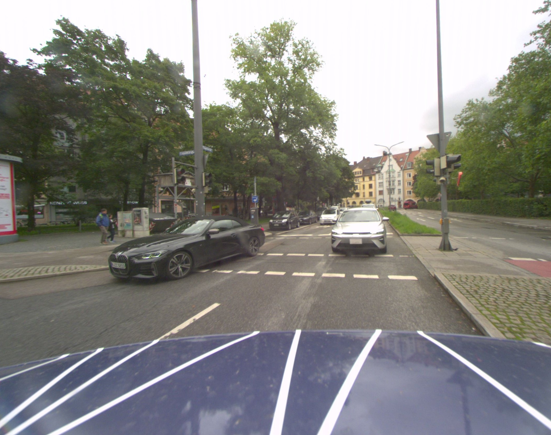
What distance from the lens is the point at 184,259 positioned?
238 inches

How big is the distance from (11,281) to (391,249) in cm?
1112

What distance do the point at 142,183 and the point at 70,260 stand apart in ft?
36.2

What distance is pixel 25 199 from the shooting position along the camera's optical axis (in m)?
21.3

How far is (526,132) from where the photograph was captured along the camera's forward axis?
15.3 metres

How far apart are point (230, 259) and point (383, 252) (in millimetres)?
4952

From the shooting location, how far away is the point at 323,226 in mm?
21795

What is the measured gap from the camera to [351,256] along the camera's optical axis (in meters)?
7.87

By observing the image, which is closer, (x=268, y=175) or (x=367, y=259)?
(x=367, y=259)

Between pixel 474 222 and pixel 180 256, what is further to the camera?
pixel 474 222

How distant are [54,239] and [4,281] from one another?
34.8 ft

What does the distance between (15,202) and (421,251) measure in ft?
62.5

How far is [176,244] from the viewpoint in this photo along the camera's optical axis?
6035 mm

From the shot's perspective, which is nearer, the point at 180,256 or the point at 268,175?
the point at 180,256

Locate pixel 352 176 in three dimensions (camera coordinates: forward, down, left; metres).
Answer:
(65.96, -11.84, -22.59)

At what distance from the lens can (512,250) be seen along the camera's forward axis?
7727 mm

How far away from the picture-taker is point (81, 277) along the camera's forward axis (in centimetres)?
688

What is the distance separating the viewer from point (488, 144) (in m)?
24.0

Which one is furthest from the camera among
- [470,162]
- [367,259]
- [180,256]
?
[470,162]

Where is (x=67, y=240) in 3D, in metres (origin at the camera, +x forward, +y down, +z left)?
(14.47, 1.25, 11.36)

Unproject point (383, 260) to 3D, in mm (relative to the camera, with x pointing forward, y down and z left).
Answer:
(7053, 1327, -3365)

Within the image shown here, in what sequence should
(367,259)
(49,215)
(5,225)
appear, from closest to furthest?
(367,259) → (5,225) → (49,215)

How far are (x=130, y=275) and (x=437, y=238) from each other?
11.7m
